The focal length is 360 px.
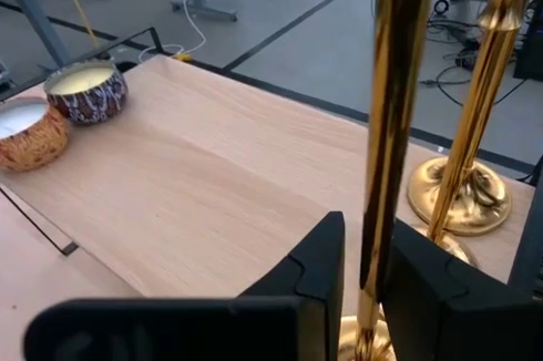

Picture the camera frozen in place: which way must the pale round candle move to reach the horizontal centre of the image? right
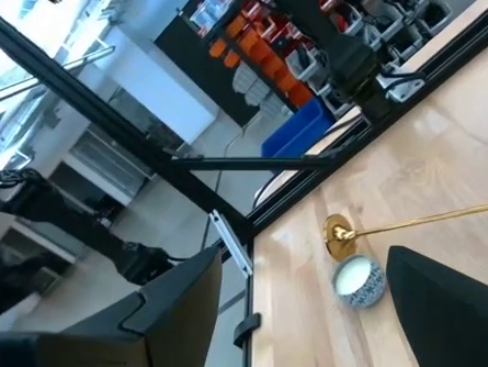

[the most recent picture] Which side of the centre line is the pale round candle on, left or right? right
